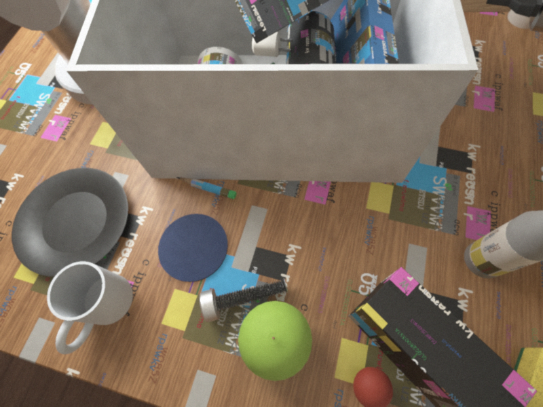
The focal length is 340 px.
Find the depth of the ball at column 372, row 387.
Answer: 36.0 cm.
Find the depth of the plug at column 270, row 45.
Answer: 42.4 cm.
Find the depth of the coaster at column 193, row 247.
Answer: 47.2 cm.
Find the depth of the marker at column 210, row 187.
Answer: 49.9 cm.
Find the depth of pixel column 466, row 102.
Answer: 55.2 cm.
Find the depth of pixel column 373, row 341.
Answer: 41.1 cm.
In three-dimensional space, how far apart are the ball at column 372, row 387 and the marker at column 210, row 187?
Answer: 32.8 cm.
